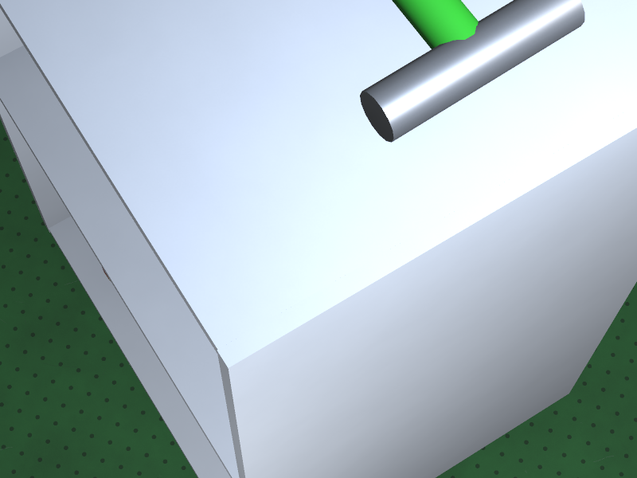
> Guess how far the spot at (526,164) is from the lens. Reply in plain English.
Approximately 66.0 centimeters.
> What is the distance between the camera and the spot at (286,227)? Reply in plain English.
Close to 64.6 centimeters.
> Estimate how far the spot at (396,143) lies from the spot at (503,272) in the physical scene. Reply in plain English.
That's roughly 12.5 centimeters.
> What depth would a depth sensor at the camera report for the spot at (152,85)? Reply in plain English.
67.4 centimeters.
